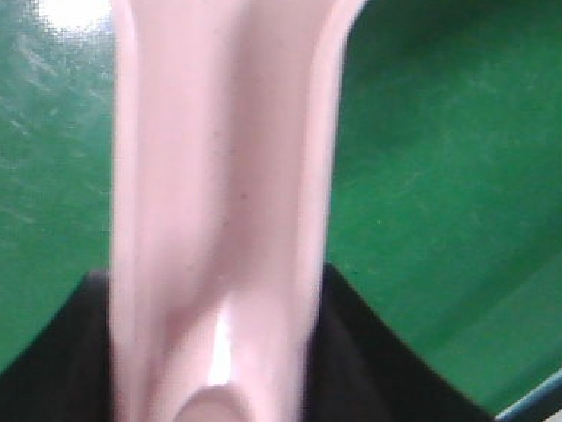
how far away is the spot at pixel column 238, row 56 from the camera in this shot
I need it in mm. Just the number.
106
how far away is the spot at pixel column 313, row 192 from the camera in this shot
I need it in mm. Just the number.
172
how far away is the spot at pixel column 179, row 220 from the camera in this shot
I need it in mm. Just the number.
106
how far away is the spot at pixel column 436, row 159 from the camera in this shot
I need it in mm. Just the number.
200
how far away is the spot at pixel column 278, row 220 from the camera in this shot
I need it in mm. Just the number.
105
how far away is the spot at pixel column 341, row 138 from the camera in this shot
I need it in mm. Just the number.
196
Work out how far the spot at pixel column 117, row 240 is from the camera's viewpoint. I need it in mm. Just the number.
128
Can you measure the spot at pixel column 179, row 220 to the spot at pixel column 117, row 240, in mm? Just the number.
26
